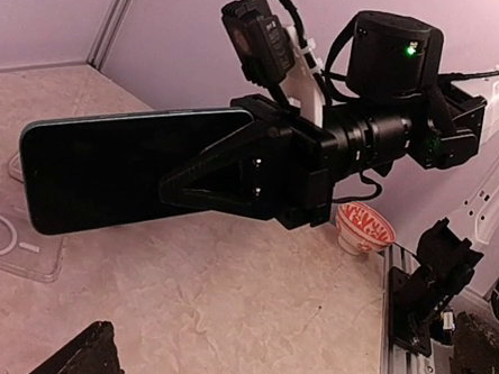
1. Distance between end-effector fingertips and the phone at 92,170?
164 mm
